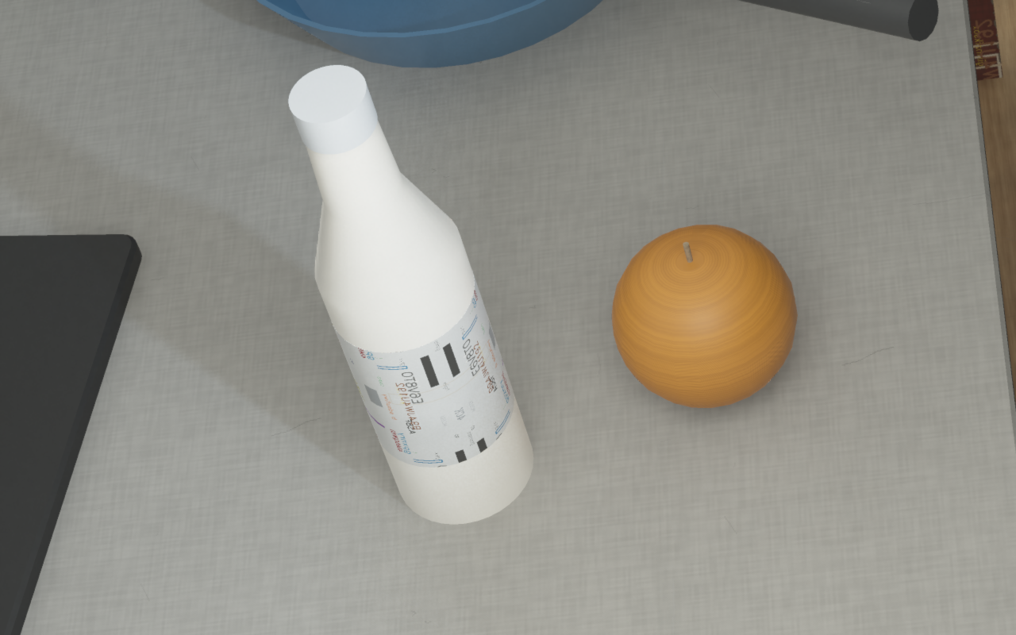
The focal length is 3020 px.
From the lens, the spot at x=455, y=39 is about 1.42 m away.
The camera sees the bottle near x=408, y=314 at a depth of 1.18 m.
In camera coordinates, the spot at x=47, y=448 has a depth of 1.34 m.
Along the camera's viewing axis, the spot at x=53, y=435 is 1.34 m out.
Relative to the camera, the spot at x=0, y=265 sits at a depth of 1.42 m.
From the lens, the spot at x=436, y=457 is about 1.24 m away.
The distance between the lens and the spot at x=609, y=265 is 1.35 m.
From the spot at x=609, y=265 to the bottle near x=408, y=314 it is 0.20 m.
